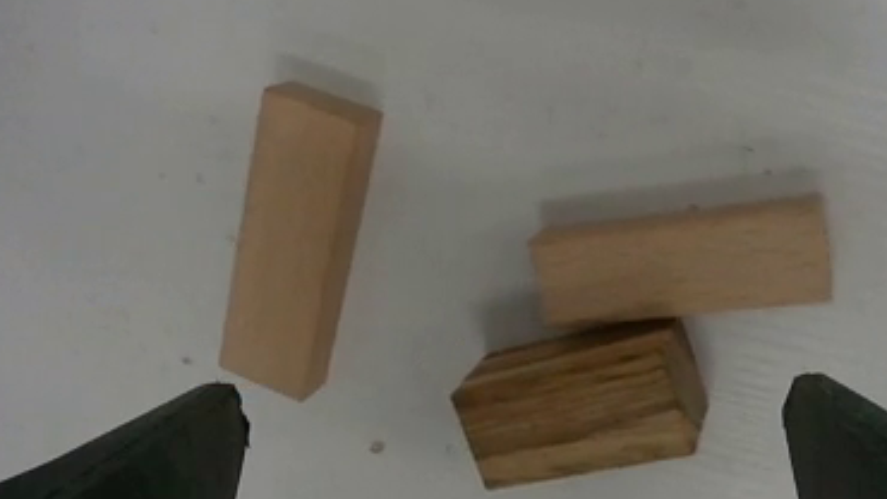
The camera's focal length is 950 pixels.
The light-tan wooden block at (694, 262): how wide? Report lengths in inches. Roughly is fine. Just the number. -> 1
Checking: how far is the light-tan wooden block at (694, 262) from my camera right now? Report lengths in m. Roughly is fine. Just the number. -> 0.23
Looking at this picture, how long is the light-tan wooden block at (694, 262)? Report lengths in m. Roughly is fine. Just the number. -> 0.07
